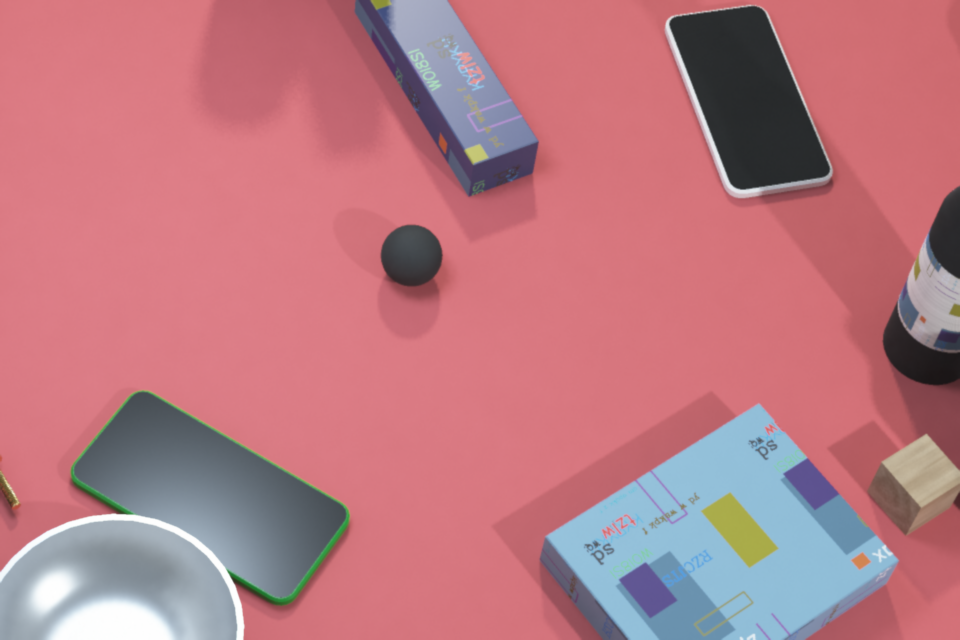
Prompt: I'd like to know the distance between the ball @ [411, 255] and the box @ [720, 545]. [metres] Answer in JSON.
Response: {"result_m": 0.27}

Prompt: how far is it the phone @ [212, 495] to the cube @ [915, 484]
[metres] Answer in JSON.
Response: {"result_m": 0.42}

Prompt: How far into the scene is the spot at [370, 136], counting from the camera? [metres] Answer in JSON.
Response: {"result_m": 1.48}

